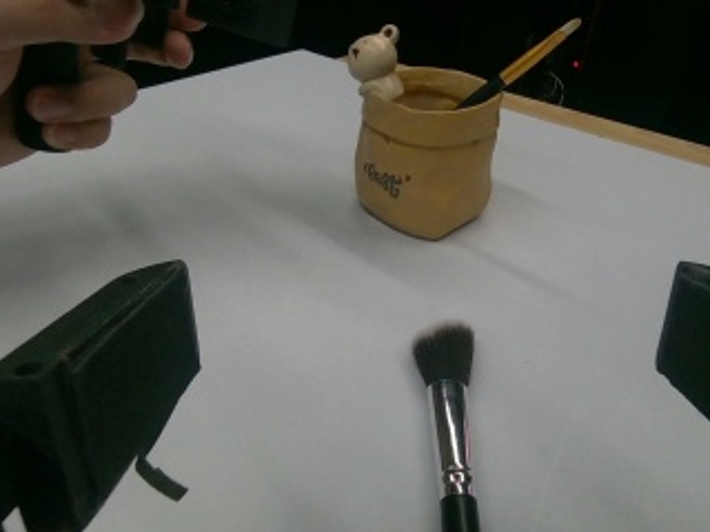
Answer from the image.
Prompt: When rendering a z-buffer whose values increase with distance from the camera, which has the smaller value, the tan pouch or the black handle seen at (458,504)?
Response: the black handle

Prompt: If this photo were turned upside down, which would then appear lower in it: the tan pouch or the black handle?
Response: the tan pouch

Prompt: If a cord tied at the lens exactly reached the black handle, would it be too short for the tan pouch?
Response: yes

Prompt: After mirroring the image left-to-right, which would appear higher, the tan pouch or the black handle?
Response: the tan pouch

